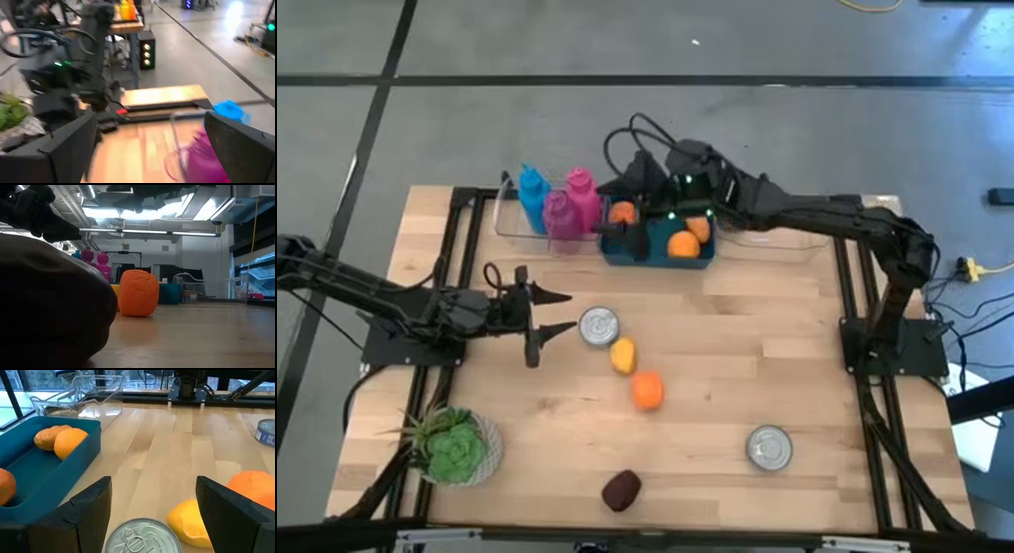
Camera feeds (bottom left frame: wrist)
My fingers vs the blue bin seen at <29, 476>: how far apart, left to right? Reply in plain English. Compared with the fingertips, the blue bin seen at <29, 476> sits off to the side by 22.1cm left.
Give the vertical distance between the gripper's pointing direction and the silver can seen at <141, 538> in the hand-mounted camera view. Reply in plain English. In tool coordinates, the vertical delta from the gripper's pointing axis to the silver can seen at <141, 538> is 12.1cm down.
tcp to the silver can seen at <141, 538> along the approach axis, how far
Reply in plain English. The approach depth from the fingertips to the silver can seen at <141, 538> is about 8.4cm.
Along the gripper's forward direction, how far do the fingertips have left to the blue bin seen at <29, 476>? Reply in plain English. The remaining forward travel before the fingers are even with the blue bin seen at <29, 476> is 25.2cm.
